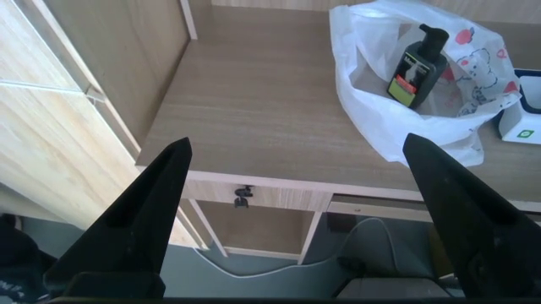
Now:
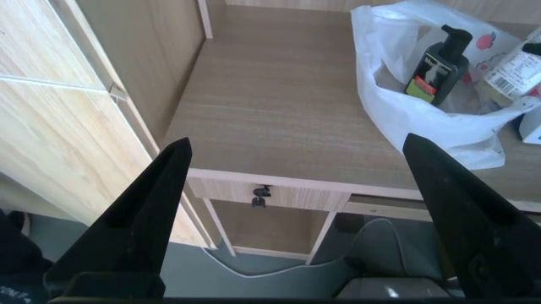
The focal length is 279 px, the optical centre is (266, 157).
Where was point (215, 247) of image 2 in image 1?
[206, 248]
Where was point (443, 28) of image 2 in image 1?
[421, 27]
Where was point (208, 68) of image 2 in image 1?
[191, 69]
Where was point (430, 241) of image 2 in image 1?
[422, 239]
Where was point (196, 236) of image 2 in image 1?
[186, 237]
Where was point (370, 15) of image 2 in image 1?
[348, 15]
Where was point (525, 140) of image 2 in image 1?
[504, 138]
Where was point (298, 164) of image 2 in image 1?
[279, 164]
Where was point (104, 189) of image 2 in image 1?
[90, 191]
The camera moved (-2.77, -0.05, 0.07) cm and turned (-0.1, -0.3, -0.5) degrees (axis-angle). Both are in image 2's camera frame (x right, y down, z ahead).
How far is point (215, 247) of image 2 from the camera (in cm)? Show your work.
Match in image 1: (206, 248)
Lens distortion: small
Corrected for the turn = (206, 248) rotated by (0.1, 0.3, 0.5) degrees = (207, 247)
Disparity in x = 207 - 215 = -8 px, too small to triangulate
Depth by eye ~ 102.1 cm
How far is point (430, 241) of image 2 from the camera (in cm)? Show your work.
Match in image 1: (422, 239)
Lens distortion: small
Corrected for the turn = (422, 239) rotated by (0.1, 0.3, 0.5) degrees = (423, 240)
Disparity in x = 423 - 430 = -7 px, too small to triangulate
Depth by eye ~ 104.1 cm
